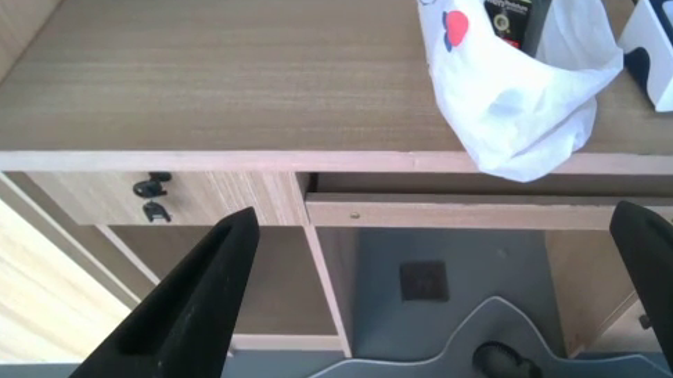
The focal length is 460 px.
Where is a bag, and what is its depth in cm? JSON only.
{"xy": [515, 99], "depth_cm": 32.9}
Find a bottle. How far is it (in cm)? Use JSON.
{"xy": [521, 17], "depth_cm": 39.7}
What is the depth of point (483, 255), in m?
1.139
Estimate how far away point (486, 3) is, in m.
0.391
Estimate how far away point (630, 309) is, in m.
0.745
